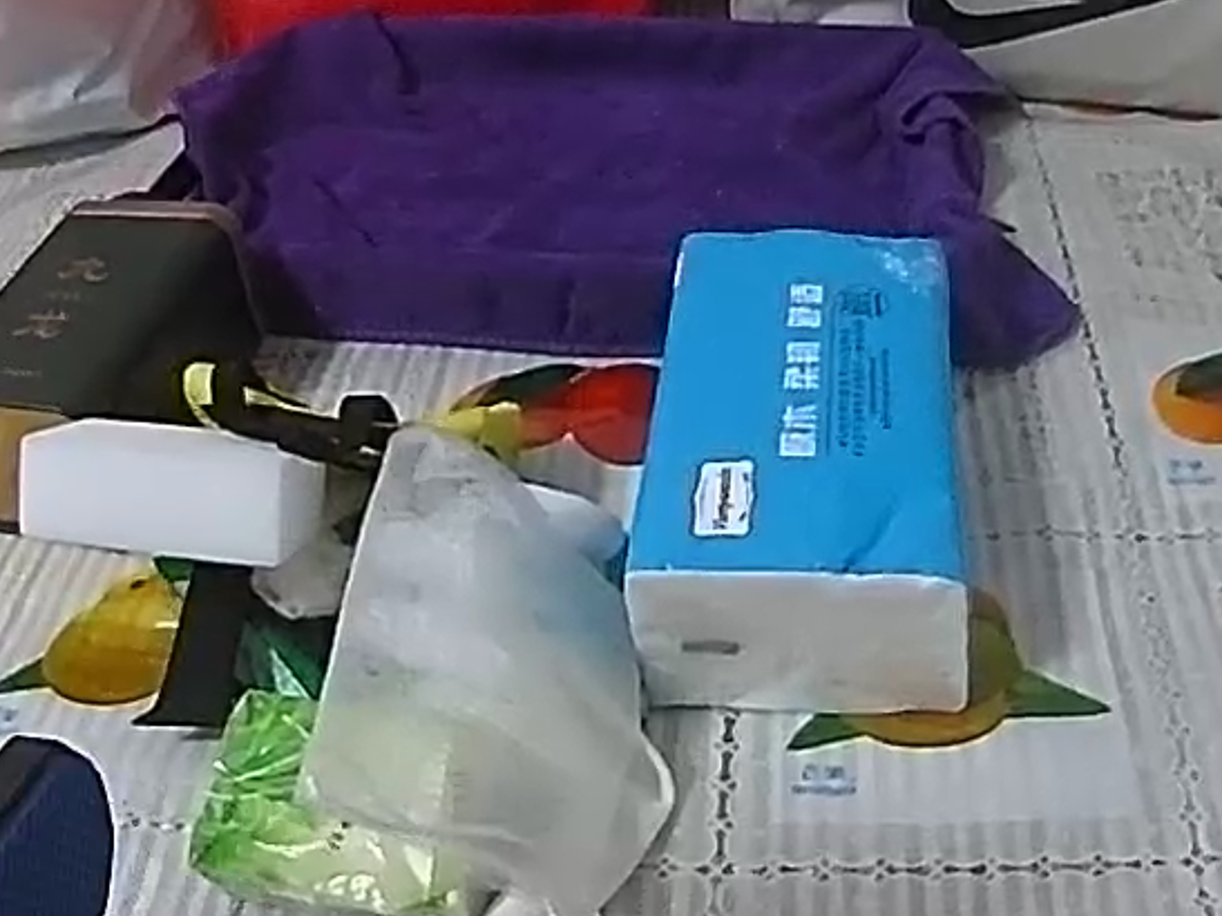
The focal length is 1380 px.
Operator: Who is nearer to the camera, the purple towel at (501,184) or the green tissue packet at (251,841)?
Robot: the green tissue packet
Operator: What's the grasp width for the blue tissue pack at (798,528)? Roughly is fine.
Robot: 85 millimeters
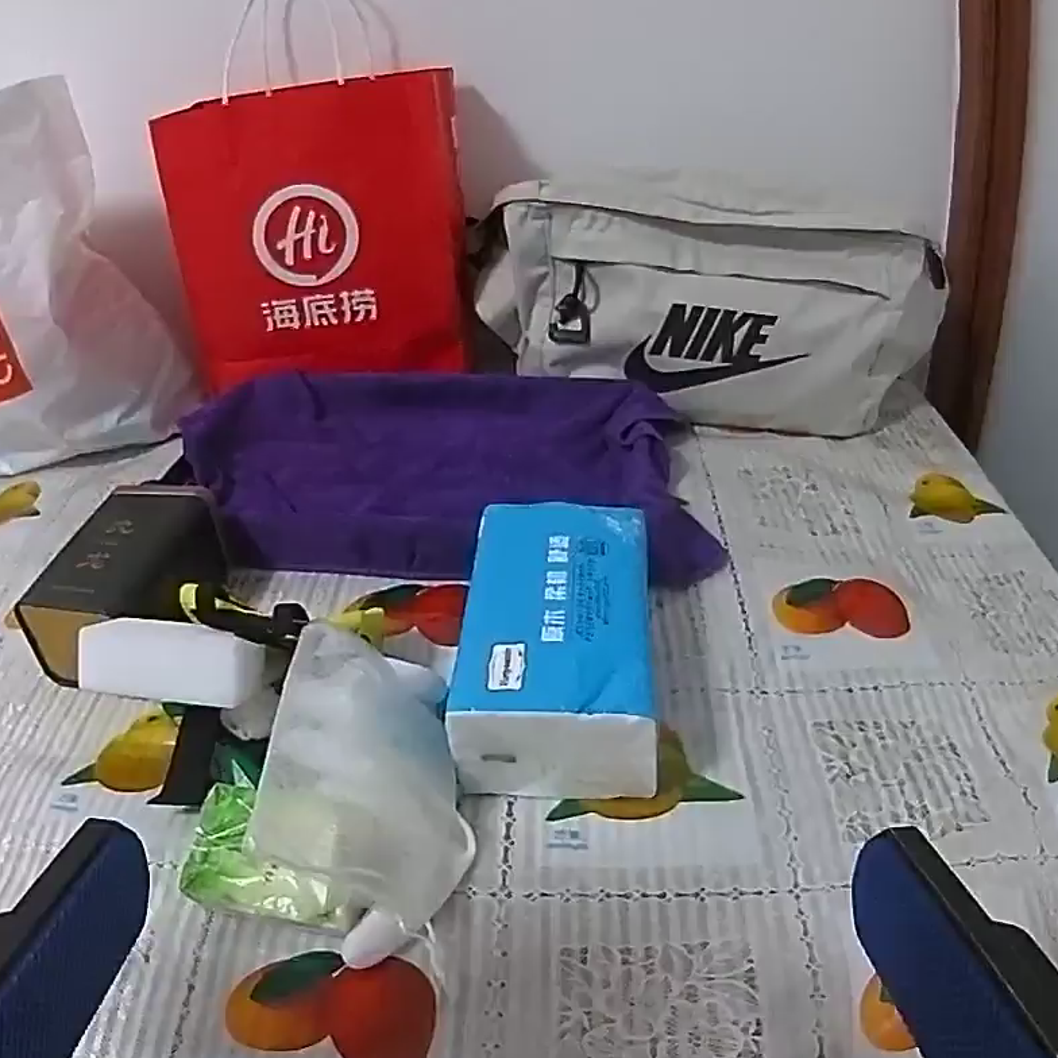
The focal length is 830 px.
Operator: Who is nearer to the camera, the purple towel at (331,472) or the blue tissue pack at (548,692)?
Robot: the blue tissue pack
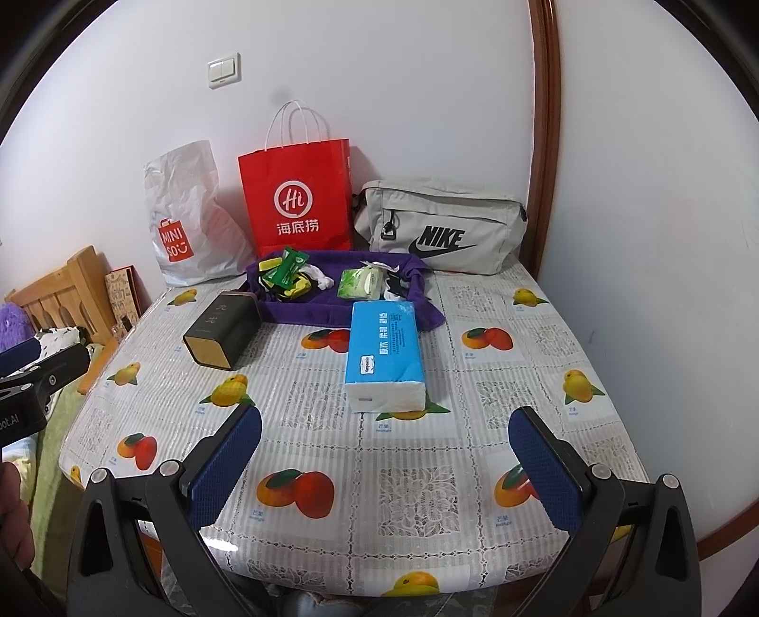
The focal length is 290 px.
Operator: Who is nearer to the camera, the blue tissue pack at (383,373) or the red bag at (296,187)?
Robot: the blue tissue pack
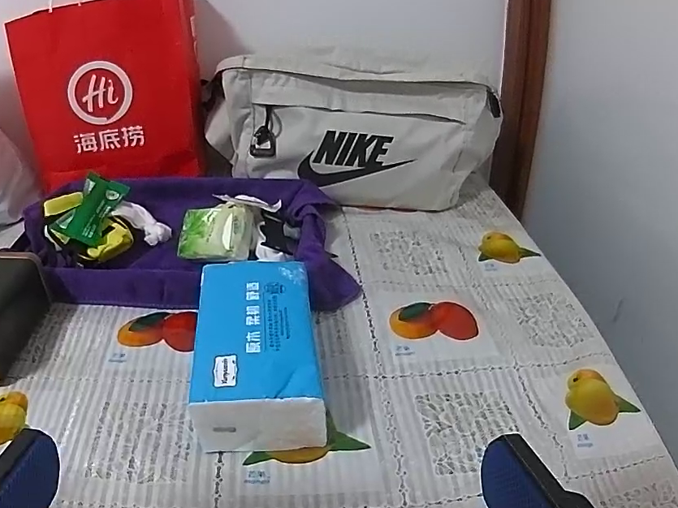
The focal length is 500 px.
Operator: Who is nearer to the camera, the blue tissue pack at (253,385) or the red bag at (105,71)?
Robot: the blue tissue pack
